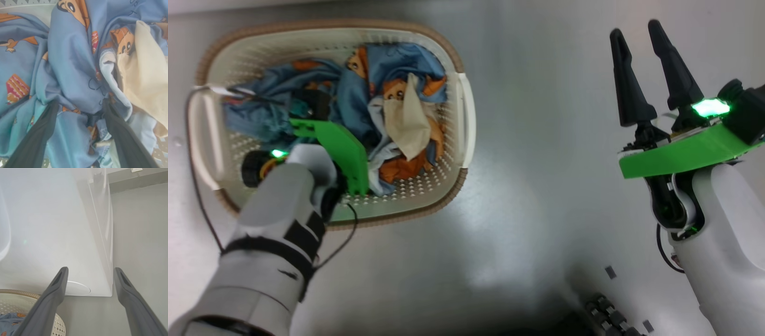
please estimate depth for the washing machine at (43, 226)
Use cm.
approx. 16.6 cm

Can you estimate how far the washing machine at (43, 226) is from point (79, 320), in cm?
approx. 32.0 cm

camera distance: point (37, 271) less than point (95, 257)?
no

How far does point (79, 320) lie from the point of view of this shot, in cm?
approx. 35.2 cm

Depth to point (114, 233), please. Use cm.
approx. 58.9 cm

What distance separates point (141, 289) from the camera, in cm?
approx. 36.5 cm

